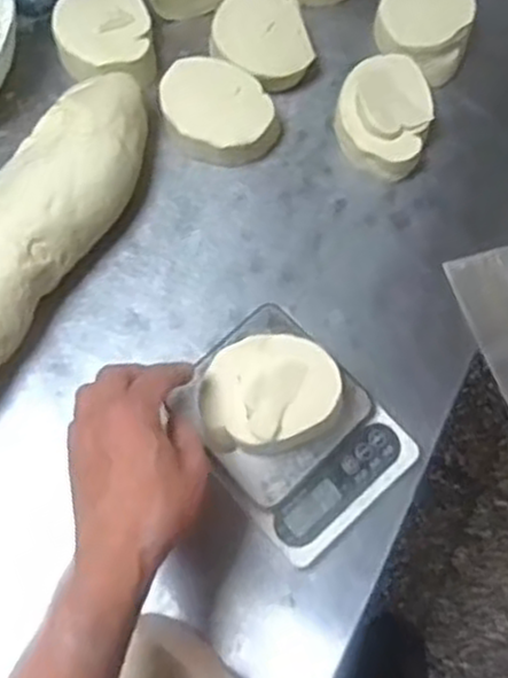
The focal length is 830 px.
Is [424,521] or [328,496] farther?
[424,521]

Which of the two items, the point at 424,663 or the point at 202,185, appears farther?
the point at 424,663

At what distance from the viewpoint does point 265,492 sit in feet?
2.122

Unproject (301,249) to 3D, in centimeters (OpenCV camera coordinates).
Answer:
(4.3, -8.2, 74.6)

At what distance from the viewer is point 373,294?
28.98 inches

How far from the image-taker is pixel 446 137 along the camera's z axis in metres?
0.783

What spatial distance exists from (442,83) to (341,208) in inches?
6.62

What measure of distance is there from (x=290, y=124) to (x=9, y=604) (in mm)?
484

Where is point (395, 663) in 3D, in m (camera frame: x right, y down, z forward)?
(0.226, 0.517, 1.371)

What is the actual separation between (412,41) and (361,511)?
1.411 feet

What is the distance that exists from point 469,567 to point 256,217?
3.132 feet

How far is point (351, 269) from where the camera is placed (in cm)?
74.2

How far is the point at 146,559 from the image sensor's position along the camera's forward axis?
457mm

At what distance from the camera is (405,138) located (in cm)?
73.1

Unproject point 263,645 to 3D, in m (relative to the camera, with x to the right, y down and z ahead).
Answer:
(0.007, 0.227, 0.637)

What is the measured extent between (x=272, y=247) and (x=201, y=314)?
0.299 ft

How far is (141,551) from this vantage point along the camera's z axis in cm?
45.8

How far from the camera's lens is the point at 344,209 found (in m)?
0.756

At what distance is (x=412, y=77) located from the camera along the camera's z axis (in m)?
0.741

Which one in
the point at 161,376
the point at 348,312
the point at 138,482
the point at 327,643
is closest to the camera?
the point at 138,482

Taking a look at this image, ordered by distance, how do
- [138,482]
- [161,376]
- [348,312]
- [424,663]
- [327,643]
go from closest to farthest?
[138,482] → [161,376] → [327,643] → [348,312] → [424,663]

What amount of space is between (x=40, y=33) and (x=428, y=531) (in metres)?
1.080
